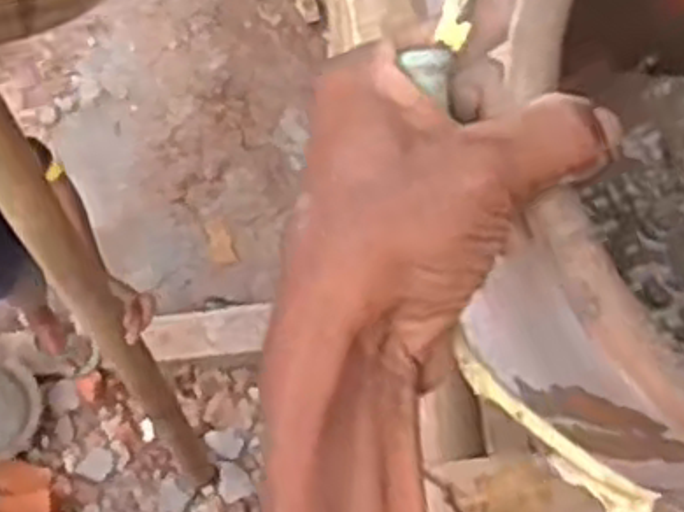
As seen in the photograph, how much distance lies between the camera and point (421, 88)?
0.325 metres

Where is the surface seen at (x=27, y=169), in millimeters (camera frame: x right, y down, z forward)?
(-347, -96, 1170)

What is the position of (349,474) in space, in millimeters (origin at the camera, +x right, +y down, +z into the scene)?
(2, 59, 299)

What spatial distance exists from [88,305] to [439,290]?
3.748 ft

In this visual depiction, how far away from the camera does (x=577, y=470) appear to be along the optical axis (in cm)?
33.7

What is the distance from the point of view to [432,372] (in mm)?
325

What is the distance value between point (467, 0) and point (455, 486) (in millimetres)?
268

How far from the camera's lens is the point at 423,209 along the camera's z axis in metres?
0.303

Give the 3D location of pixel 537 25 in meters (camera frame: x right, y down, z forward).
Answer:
(0.064, -0.076, 0.343)

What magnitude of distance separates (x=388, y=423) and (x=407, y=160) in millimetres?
75

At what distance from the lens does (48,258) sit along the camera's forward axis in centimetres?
129.1

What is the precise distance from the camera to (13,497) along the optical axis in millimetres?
2402

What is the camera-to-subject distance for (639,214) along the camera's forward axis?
47.5cm

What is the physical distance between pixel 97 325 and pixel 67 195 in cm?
28.7

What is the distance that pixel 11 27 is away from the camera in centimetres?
122.6

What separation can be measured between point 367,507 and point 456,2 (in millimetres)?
156

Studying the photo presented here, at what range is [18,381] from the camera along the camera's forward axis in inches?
97.30

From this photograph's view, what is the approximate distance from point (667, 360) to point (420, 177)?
0.294 feet
